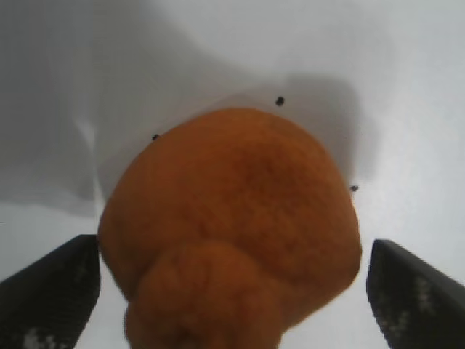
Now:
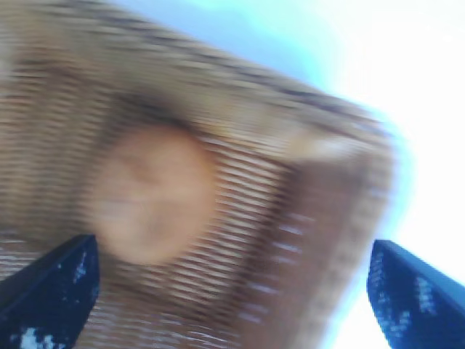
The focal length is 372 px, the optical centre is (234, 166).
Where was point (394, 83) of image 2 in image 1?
out of view
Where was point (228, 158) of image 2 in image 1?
out of view
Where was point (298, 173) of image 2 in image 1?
out of view
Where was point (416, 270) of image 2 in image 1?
on the gripper
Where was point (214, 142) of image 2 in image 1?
out of view
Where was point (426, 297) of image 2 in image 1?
on the gripper
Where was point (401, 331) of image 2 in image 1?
on the gripper
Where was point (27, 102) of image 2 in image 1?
out of view
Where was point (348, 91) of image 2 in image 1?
out of view
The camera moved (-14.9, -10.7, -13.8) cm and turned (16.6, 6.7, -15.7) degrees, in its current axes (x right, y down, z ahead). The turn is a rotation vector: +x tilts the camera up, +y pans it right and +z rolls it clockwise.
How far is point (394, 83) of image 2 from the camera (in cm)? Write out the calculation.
In image 1: out of view, so can't triangulate
Estimated depth ≈ 26.0 cm
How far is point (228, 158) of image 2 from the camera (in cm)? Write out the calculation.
In image 1: out of view, so can't triangulate
Estimated depth ≈ 25.3 cm
